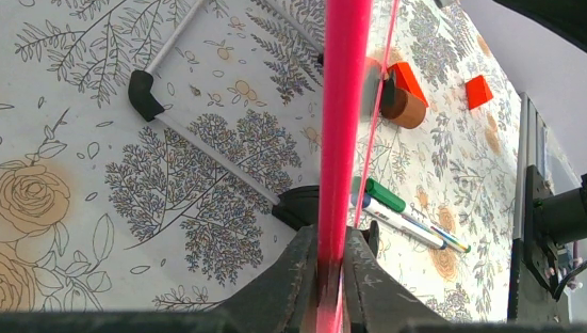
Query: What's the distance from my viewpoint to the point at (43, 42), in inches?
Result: Around 8.5 inches.
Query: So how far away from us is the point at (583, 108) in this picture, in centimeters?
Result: Its depth is about 76.9 centimeters.
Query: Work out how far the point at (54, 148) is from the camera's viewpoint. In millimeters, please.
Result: Close to 200 millimeters.
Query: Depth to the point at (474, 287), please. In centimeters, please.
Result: It's about 39.9 centimeters away.
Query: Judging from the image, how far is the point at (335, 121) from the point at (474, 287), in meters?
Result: roughly 0.372 meters
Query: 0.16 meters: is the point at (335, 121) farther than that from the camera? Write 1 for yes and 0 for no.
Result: 0
